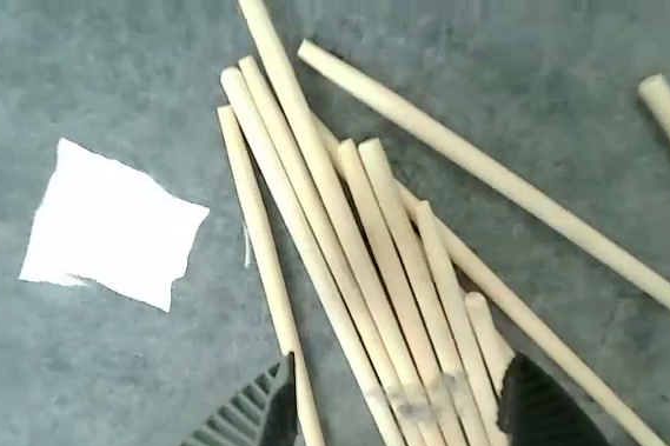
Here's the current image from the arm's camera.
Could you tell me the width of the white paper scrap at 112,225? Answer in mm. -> I'd say 37 mm.
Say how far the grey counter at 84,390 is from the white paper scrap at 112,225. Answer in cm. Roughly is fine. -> I'd say 6 cm.
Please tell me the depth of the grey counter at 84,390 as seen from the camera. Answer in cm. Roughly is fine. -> That's 16 cm.
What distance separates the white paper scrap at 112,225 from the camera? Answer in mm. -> Looks like 132 mm.
